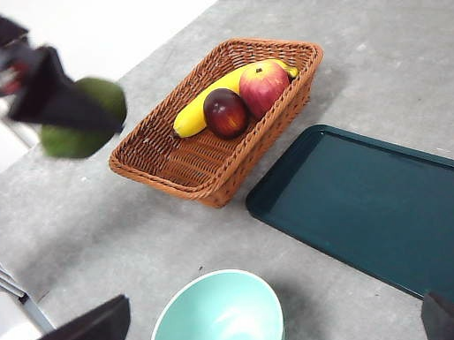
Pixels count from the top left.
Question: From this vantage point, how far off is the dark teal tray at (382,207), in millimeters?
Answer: Maybe 428 mm.

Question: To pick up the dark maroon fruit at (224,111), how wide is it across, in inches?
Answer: That'd be about 2.6 in.

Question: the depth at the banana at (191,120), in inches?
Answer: Depth: 22.0 in.

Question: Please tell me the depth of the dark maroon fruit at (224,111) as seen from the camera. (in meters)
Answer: Roughly 0.524 m.

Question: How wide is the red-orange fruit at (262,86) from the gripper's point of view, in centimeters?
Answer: It's about 6.8 cm across.

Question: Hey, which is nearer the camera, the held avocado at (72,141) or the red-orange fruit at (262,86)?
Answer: the held avocado

